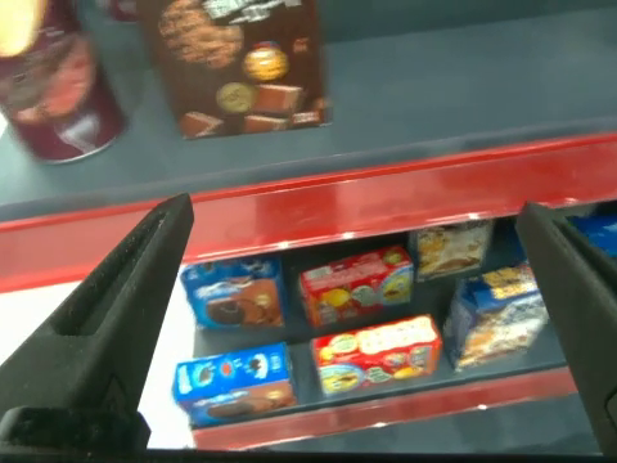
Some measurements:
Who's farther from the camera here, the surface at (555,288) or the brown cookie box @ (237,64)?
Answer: the brown cookie box @ (237,64)
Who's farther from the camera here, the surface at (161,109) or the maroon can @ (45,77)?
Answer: the surface at (161,109)
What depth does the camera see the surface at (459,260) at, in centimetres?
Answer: 63.2 centimetres
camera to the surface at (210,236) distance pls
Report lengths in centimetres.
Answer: 23.8 centimetres
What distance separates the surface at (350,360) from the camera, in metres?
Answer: 0.473 metres
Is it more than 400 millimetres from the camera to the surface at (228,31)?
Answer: nope
